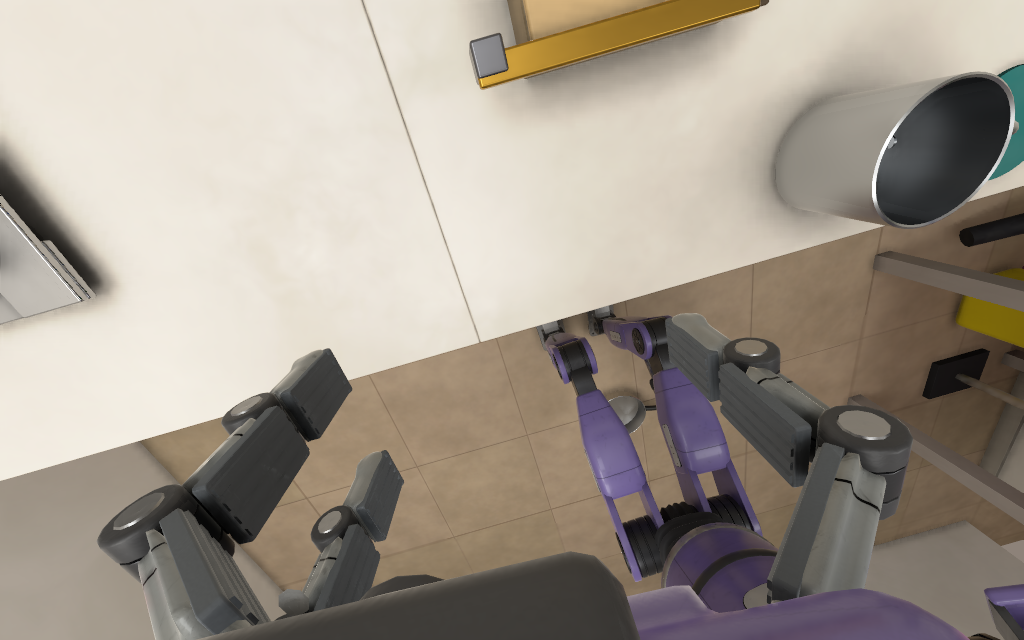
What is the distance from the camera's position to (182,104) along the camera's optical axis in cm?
26.9

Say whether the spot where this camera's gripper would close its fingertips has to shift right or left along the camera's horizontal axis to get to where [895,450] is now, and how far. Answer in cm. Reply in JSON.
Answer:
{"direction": "right", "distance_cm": 7.6}

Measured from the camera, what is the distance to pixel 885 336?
157.6 cm

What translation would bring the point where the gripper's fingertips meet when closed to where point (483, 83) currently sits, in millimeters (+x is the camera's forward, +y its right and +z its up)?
(70, -19, 171)

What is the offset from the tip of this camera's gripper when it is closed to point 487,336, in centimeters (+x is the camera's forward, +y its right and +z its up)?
(22.5, -2.7, 0.8)

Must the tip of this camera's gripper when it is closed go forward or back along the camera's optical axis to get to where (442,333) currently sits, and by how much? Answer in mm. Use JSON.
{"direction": "forward", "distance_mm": 218}

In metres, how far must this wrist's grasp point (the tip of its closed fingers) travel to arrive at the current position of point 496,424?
1.440

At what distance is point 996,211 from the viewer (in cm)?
138.3

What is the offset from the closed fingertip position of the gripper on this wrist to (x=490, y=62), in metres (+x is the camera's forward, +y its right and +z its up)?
(0.065, -0.014, 0.180)

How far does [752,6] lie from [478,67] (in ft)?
0.565

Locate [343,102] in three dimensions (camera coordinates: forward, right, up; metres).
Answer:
(0.280, -0.130, 0.168)

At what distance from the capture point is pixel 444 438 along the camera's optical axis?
1528 millimetres

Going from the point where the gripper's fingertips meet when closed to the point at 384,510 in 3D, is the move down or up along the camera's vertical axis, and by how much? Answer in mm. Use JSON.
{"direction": "down", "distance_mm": 52}

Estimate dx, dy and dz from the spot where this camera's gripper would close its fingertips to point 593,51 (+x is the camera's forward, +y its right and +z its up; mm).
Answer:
(70, 49, 190)

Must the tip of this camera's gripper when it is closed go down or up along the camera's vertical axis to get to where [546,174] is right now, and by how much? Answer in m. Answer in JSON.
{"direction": "up", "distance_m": 0.153}

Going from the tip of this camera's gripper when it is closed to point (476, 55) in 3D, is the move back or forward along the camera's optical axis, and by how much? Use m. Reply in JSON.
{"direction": "forward", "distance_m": 0.063}

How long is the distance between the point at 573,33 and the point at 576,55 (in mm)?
11

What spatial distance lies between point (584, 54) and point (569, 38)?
0.041 ft

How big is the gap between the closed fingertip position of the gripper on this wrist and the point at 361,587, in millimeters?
88

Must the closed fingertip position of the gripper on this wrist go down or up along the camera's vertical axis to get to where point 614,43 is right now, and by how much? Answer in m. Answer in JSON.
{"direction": "up", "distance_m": 0.195}
